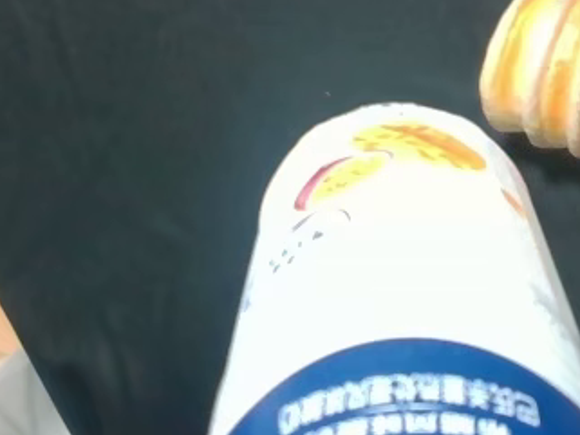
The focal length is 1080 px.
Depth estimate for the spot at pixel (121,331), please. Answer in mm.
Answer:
458
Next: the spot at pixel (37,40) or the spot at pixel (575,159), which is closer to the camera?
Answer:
spot at pixel (575,159)
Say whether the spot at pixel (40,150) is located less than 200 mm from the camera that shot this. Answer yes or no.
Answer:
no
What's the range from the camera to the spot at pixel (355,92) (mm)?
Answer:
437
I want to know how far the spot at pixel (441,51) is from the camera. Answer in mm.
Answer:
424
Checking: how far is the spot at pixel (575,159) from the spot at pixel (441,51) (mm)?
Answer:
70
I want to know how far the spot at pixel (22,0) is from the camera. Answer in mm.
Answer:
520
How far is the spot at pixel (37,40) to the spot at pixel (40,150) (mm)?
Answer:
53
